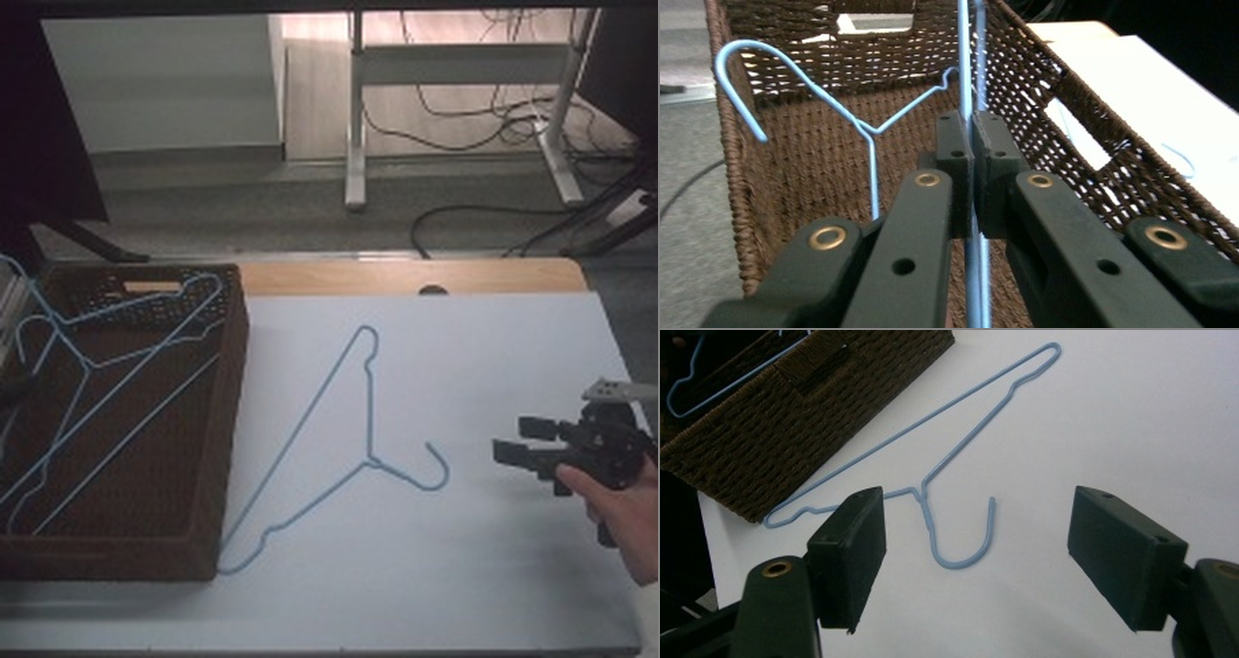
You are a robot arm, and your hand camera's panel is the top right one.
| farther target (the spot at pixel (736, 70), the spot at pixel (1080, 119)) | The spot at pixel (1080, 119) |
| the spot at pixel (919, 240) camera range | 2.3 in |
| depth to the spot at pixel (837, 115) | 12.4 in |
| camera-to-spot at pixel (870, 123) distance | 12.6 in |
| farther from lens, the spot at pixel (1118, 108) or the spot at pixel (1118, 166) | The spot at pixel (1118, 108) |
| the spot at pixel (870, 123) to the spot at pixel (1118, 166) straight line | 9.5 in |
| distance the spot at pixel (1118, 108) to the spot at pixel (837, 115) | 16.7 in |
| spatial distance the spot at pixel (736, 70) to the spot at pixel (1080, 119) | 11.1 in |
